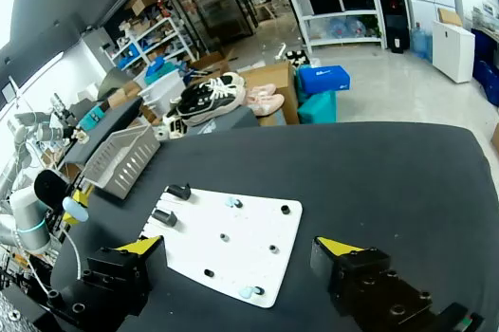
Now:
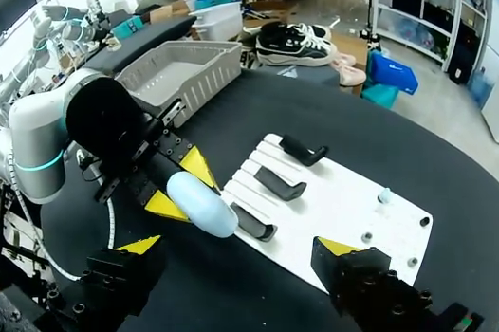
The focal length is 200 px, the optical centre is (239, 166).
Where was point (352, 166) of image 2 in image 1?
[220, 188]
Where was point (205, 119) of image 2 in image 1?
[137, 187]
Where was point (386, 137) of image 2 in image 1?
[254, 152]
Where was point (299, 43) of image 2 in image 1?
[208, 98]
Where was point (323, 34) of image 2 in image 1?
[230, 80]
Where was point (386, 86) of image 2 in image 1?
[320, 94]
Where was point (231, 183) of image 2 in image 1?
[146, 225]
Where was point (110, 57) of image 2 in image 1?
[82, 149]
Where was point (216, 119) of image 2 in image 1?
[143, 186]
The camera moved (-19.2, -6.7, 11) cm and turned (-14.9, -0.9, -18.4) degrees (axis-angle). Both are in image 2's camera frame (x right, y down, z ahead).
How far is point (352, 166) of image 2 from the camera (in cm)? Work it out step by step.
In image 1: (220, 188)
Lens distortion: too large to triangulate
Depth by eye ≈ 26.3 cm
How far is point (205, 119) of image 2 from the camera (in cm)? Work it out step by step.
In image 1: (137, 187)
Lens distortion: too large to triangulate
Depth by eye ≈ 38.8 cm
